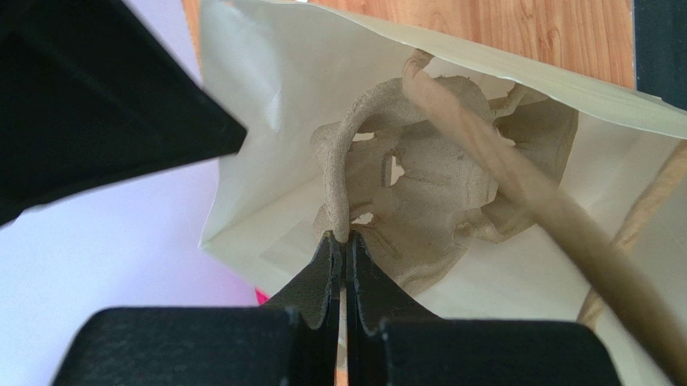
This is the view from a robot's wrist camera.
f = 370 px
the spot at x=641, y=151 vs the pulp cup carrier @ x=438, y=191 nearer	pulp cup carrier @ x=438, y=191
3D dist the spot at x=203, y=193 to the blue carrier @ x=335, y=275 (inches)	no blue carrier in this image
